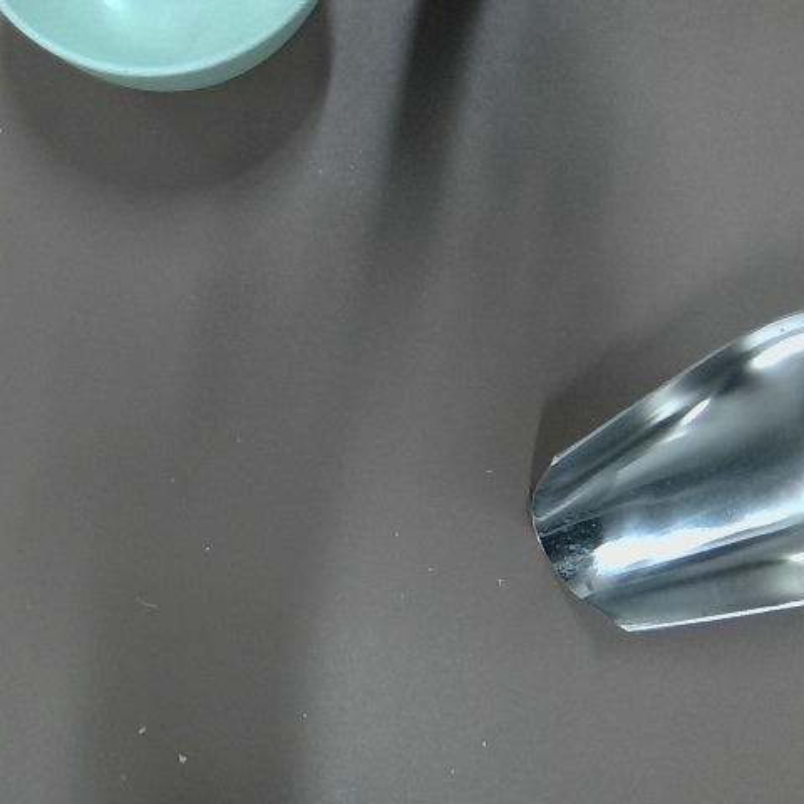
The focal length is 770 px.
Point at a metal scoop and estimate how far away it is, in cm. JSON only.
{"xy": [697, 510], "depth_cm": 28.4}
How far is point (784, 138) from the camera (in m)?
0.297
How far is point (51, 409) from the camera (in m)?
0.311
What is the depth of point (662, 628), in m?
0.298
